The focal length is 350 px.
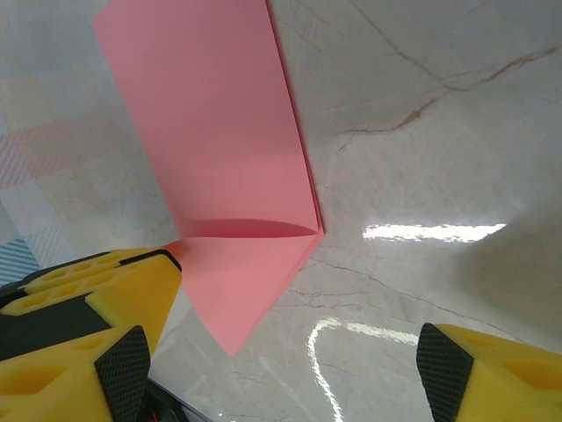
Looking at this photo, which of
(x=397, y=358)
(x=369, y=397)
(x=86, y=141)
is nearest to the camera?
(x=397, y=358)

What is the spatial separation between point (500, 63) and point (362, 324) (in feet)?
0.32

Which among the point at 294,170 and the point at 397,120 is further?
the point at 294,170

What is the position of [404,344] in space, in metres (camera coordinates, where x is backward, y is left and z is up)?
(-0.123, -0.046, -0.047)

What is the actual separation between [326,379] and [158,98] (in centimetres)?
15.2

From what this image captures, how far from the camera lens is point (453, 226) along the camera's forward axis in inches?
3.62

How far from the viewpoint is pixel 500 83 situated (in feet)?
0.24

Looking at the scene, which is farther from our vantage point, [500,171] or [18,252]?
[18,252]

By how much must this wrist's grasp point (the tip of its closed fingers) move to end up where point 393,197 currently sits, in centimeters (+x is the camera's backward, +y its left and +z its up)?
(-0.7, -3.2, 3.9)

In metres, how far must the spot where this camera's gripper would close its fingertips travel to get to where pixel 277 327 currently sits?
0.08

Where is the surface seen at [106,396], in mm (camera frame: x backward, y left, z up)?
(-74, 37, -40)

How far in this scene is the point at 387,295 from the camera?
0.386 feet

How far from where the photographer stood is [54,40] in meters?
0.19

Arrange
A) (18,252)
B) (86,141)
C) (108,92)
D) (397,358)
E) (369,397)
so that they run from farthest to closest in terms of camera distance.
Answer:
(18,252) → (86,141) → (108,92) → (369,397) → (397,358)

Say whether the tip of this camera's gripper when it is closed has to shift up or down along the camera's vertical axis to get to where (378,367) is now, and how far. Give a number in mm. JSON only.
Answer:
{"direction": "down", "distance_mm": 27}

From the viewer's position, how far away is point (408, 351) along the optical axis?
0.12 meters

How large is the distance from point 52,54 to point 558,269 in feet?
0.83

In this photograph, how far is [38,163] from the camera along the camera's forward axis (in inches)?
12.43

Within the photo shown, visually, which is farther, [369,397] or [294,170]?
[369,397]

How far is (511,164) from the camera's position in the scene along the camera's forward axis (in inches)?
3.04

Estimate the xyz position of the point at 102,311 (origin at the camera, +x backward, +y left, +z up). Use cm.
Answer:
(-12.4, 6.3, -3.6)

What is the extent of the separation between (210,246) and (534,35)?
151 mm

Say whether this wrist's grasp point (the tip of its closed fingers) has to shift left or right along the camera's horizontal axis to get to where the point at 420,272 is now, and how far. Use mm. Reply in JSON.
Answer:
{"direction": "right", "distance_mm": 42}

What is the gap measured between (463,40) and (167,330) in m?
0.29

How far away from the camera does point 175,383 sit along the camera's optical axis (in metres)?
0.35

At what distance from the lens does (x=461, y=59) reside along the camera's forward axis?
74 millimetres

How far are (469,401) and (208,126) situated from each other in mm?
121
